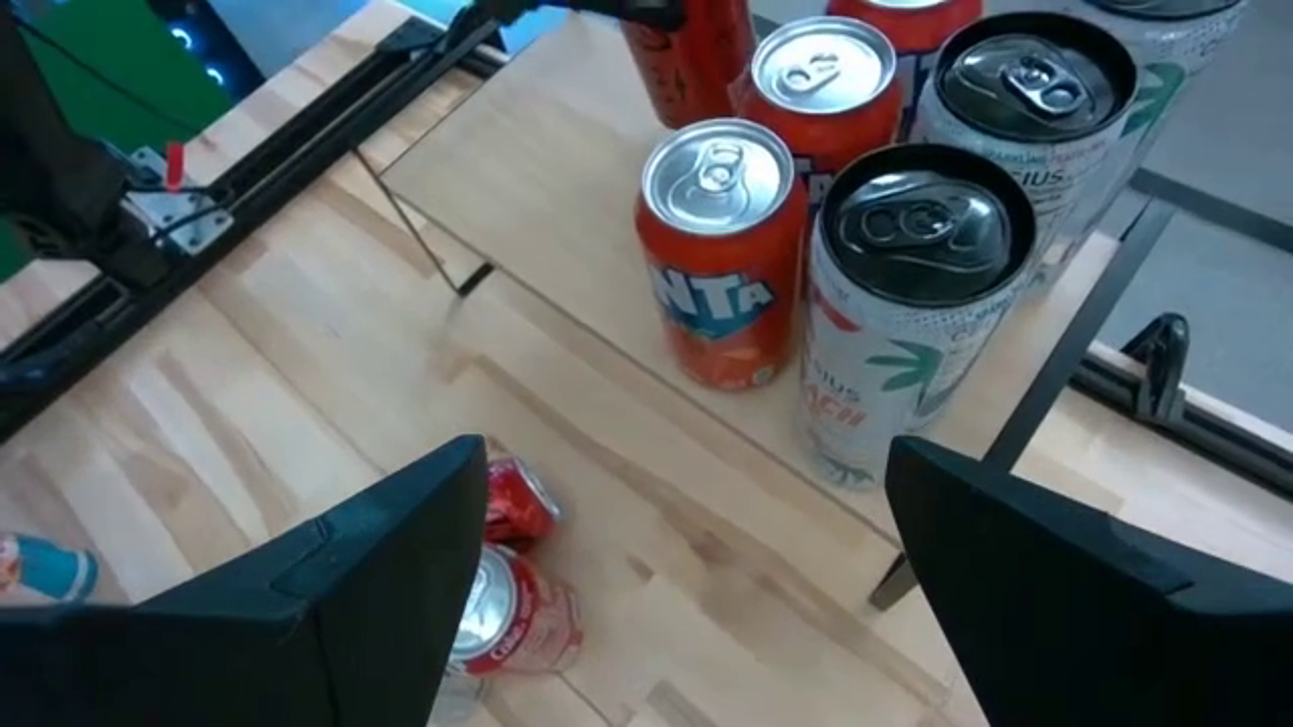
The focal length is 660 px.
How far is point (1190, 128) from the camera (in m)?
1.504
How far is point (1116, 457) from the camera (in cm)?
42.2
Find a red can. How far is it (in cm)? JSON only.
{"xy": [693, 59], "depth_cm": 32.8}
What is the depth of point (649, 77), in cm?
35.2
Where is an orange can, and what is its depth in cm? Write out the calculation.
Pixel: (819, 91)
Endpoints: (778, 132), (890, 45)
Span in the image = sqrt((890 - 778)**2 + (132 - 45)**2) = 142 px
Real span ~ 5.5 cm
Distance = focal length * real span / span in the image = 660 * 5.5 / 142 = 25.6 cm
